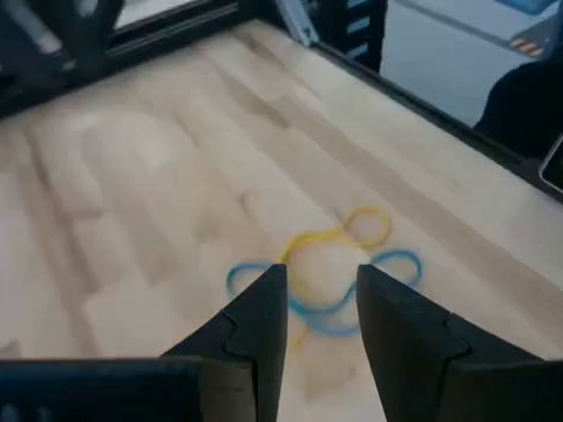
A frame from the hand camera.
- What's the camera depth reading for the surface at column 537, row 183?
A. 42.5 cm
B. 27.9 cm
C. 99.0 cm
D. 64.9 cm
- B. 27.9 cm
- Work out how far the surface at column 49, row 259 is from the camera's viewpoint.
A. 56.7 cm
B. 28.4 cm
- B. 28.4 cm
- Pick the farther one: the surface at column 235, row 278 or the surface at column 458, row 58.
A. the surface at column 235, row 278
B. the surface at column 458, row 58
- B. the surface at column 458, row 58
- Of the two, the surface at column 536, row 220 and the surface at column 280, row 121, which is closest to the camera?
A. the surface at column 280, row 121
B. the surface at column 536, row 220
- B. the surface at column 536, row 220
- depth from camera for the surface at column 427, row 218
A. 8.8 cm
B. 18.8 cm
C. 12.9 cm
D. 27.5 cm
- D. 27.5 cm
